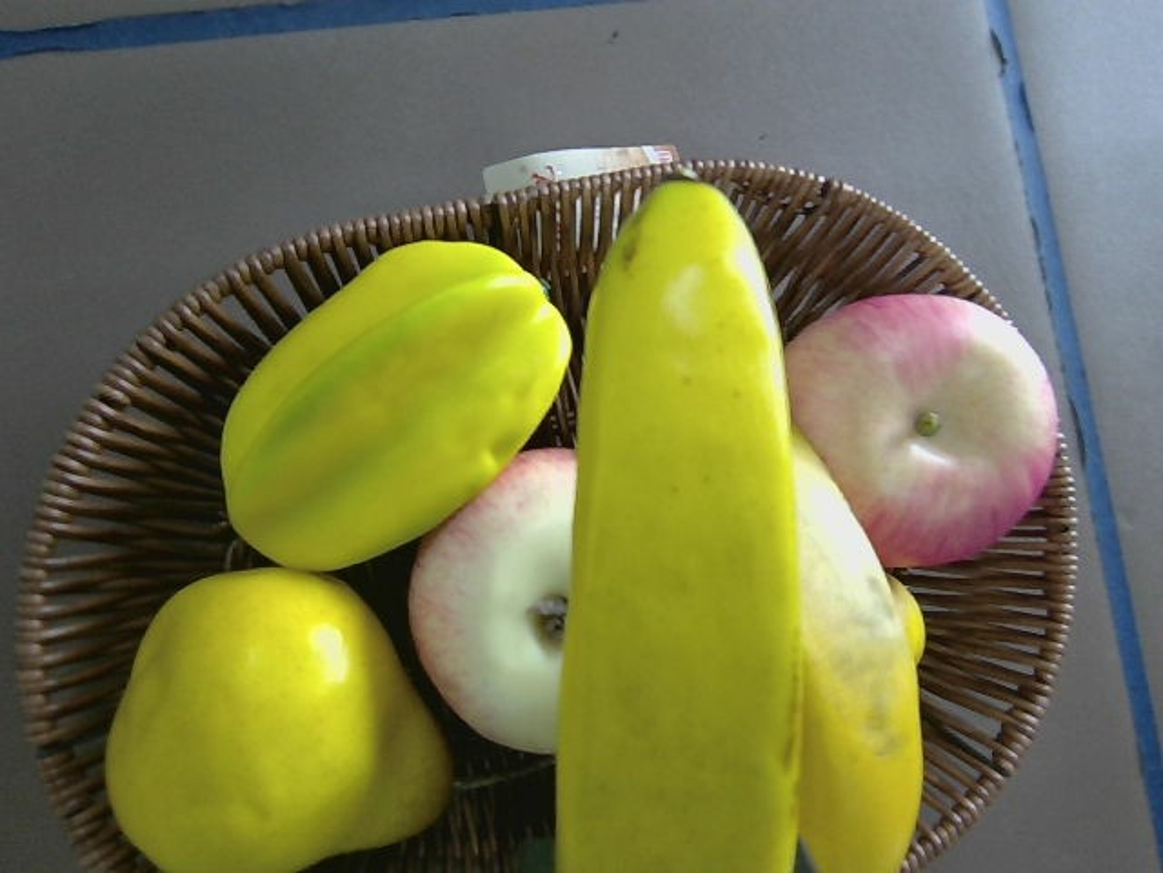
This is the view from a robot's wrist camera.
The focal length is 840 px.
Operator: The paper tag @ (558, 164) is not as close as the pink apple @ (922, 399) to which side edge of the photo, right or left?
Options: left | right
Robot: right
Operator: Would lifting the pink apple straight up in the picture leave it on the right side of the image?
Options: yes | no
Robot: yes
